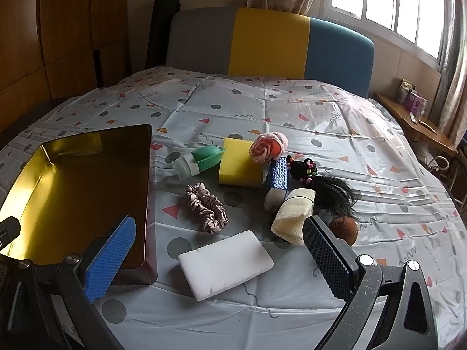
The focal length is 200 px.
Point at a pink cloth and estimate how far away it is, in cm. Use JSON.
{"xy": [269, 146], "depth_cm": 29.4}
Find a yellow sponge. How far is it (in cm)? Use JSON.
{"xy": [239, 170], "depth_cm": 31.1}
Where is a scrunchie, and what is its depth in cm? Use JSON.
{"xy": [203, 202], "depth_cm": 27.9}
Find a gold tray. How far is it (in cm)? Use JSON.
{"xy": [79, 183], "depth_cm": 29.7}
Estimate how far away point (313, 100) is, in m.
0.61
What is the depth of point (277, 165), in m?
0.29
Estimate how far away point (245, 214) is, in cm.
27.7
